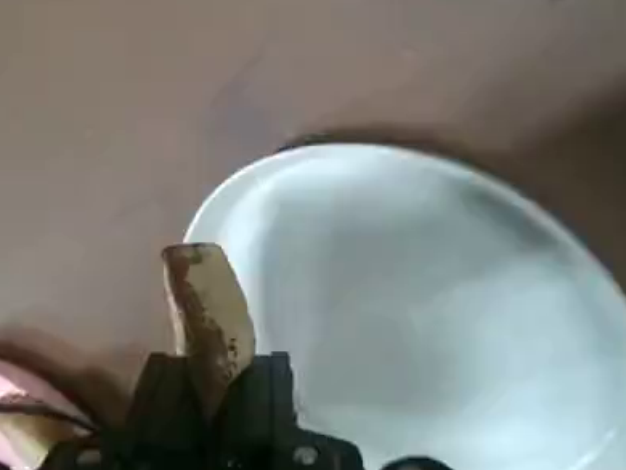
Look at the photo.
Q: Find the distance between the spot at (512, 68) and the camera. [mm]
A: 187 millimeters
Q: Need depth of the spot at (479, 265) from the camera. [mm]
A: 219 millimeters
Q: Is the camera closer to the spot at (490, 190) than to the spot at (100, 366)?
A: yep
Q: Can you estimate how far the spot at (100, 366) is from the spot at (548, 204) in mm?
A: 282 millimeters
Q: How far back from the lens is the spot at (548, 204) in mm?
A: 204 millimeters
